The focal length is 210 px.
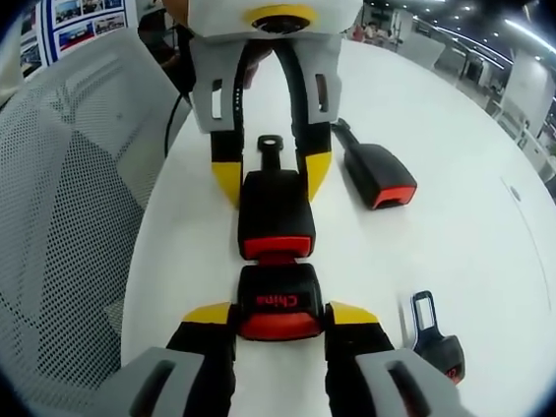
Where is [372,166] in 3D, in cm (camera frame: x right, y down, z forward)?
(8.8, -4.0, 17.8)

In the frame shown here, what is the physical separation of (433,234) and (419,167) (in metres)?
0.10

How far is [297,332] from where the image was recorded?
9.9 cm

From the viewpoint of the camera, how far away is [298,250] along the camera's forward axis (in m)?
0.14

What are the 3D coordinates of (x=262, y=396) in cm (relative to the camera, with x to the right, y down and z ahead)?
(-0.9, 11.8, 9.1)

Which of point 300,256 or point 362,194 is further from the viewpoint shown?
point 362,194

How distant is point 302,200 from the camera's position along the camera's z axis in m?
0.15

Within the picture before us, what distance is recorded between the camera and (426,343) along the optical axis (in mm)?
95

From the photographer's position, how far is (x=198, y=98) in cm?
10.9

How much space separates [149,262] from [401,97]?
532mm

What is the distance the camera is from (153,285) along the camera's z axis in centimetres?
13.4

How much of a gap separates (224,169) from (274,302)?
0.304ft

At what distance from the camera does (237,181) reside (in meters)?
0.15

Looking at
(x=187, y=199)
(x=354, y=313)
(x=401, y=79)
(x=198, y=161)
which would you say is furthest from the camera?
(x=401, y=79)

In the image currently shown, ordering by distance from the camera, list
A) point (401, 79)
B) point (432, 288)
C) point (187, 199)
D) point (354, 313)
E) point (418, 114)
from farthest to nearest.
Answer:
point (401, 79) → point (418, 114) → point (187, 199) → point (432, 288) → point (354, 313)

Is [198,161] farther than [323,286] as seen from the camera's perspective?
Yes

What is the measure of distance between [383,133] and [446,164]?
0.12m

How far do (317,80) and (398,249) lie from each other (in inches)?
5.94

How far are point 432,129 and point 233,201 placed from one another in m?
0.38

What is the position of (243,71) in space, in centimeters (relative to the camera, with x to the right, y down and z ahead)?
(-2.1, -8.6, 10.9)

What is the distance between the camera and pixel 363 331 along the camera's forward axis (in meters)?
0.07

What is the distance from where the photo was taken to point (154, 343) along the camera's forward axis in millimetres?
106

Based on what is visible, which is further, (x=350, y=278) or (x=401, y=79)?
(x=401, y=79)
